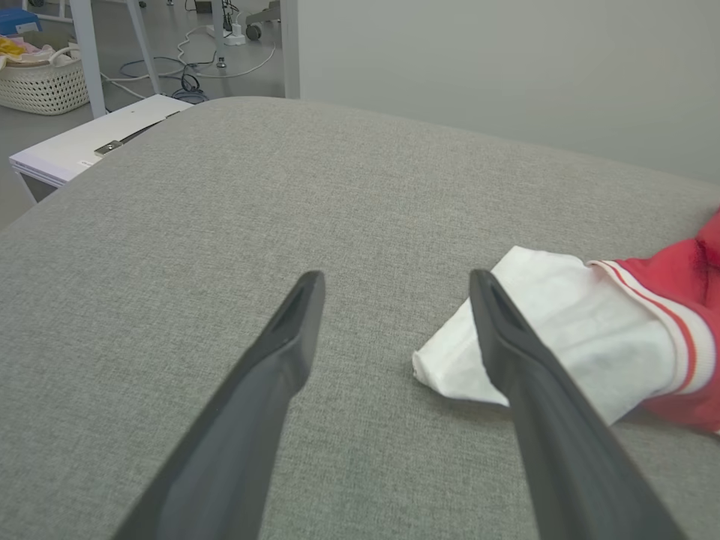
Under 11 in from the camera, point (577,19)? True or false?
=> false
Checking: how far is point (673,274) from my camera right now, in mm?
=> The camera is 216 mm from point (673,274).
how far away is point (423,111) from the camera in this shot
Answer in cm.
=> Point (423,111) sits about 62.2 cm away.
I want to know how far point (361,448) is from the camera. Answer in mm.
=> Looks like 161 mm.
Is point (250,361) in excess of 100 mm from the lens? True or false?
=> false
